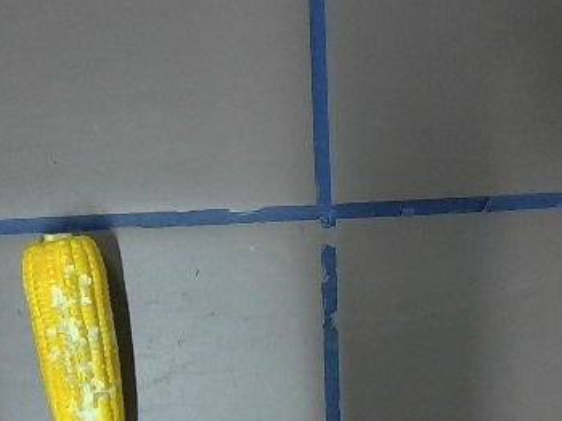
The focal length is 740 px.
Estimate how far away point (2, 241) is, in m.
0.488
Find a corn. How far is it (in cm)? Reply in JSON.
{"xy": [63, 265], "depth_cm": 44.4}
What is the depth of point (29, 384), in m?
0.506
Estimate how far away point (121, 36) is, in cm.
46.1
